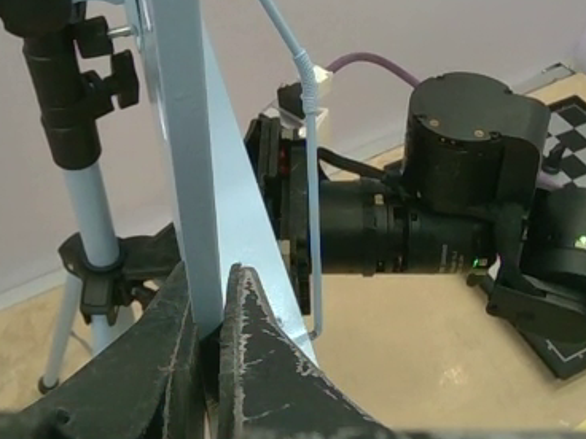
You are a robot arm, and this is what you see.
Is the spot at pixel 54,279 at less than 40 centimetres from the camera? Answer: No
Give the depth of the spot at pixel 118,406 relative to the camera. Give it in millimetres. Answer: 75
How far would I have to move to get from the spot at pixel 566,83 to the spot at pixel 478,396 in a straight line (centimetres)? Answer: 52.3
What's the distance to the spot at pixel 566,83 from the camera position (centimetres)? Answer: 99.2
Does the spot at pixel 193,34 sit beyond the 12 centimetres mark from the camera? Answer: No
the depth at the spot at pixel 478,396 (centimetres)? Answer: 68.8
